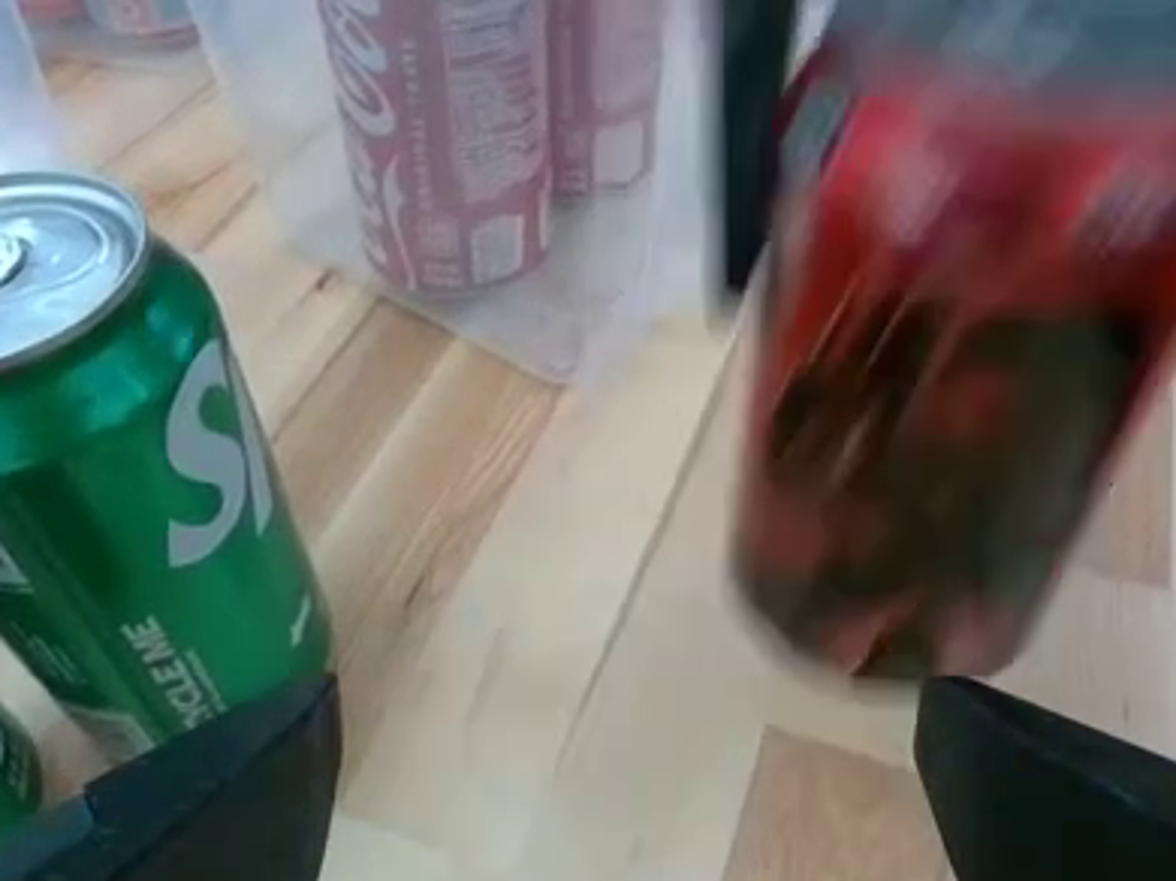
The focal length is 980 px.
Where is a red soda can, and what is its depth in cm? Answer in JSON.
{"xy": [1017, 224], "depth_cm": 11.8}
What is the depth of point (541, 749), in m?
0.234
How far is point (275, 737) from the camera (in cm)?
8.7
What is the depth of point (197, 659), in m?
0.196
